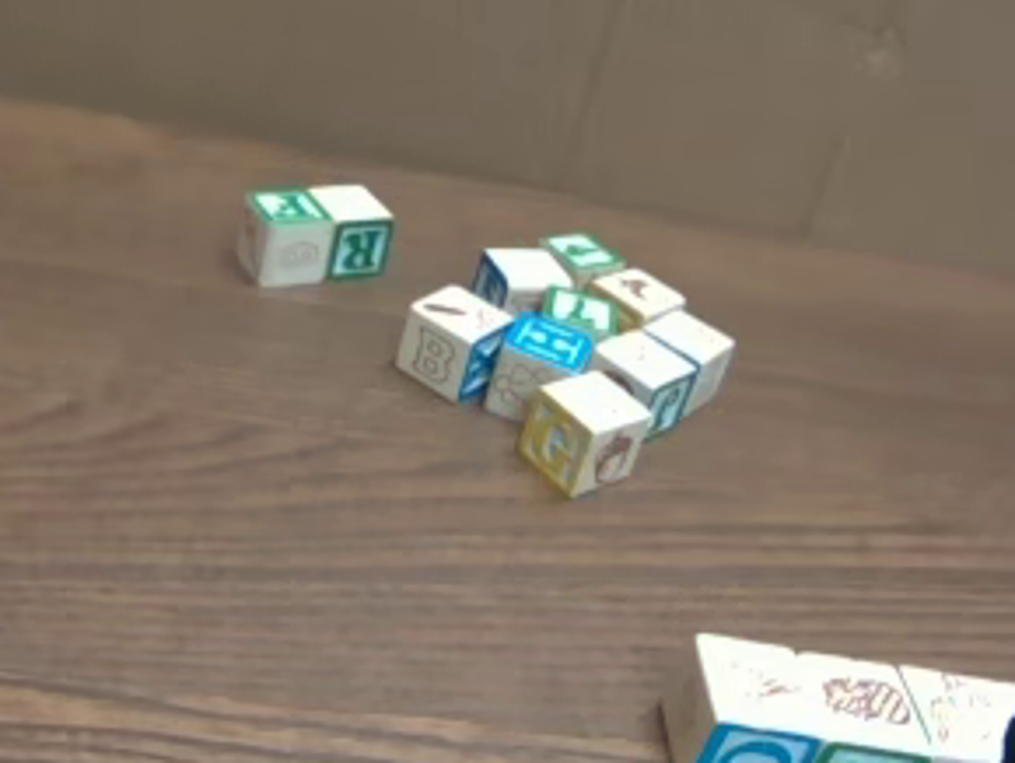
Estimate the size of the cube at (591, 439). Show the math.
Actual span ≈ 4.6 cm
Endpoints: (541, 389), (628, 475)
Span in pixels = sqrt((628 - 541)^2 + (475 - 389)^2) = 122 px
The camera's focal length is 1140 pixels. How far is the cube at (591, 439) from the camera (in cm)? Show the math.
Distance = focal length * actual span / span in pixels = 1140 * 4.6 / 122 = 43.0 cm
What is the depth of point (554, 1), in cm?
59.2
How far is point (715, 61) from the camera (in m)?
0.610
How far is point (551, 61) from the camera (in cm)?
60.8
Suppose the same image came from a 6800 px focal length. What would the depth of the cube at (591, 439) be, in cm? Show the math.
Distance = focal length * actual span / span in pixels = 6800 * 4.6 / 122 = 256.4 cm
